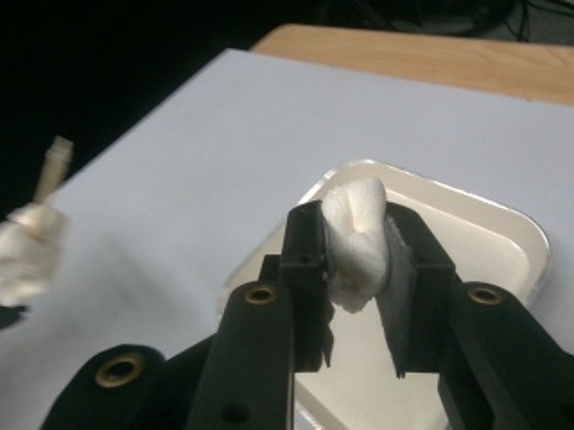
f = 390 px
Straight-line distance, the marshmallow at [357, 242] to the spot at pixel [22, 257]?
roughly 127 millimetres
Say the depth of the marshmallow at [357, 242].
It's about 94 millimetres away.
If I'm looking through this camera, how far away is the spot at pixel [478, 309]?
Around 65 millimetres.
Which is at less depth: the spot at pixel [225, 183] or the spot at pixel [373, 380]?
The spot at pixel [373, 380] is closest.
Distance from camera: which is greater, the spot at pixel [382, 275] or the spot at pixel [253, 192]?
The more distant is the spot at pixel [253, 192].
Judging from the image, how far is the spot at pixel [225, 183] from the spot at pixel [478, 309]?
~306 millimetres
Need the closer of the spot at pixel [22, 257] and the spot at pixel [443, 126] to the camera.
Should be the spot at pixel [22, 257].
